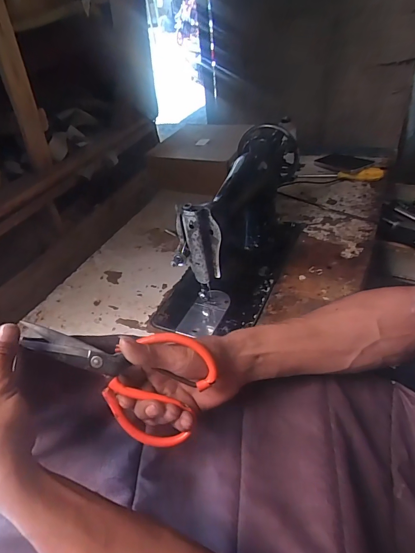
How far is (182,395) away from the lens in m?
0.38

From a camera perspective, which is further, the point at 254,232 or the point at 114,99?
the point at 114,99

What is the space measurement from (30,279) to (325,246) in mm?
625

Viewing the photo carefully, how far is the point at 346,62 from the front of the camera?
41.88 inches

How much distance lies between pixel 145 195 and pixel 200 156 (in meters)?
0.22

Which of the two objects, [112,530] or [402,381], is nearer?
[112,530]

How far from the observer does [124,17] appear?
100.1 cm

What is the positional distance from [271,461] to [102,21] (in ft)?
3.70

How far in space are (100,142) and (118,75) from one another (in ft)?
0.81

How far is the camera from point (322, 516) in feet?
1.12

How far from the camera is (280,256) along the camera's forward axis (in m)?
0.71

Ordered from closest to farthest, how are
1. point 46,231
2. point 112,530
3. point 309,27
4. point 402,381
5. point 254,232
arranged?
point 112,530 → point 402,381 → point 254,232 → point 46,231 → point 309,27

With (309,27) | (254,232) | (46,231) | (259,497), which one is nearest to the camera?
(259,497)

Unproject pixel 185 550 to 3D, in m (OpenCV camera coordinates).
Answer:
(-0.018, 0.220, 0.281)

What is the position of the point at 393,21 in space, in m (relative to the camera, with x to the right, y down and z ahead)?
(0.504, -0.692, 0.949)

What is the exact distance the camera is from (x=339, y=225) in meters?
0.77

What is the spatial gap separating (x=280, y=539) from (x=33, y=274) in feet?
2.18

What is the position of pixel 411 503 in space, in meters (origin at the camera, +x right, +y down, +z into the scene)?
(0.236, 0.263, 0.405)

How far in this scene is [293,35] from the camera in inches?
39.37

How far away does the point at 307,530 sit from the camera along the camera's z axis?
1.108ft

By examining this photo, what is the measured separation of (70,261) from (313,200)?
61.6 cm

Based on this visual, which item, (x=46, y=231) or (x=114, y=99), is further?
(x=114, y=99)

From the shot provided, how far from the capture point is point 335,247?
708mm
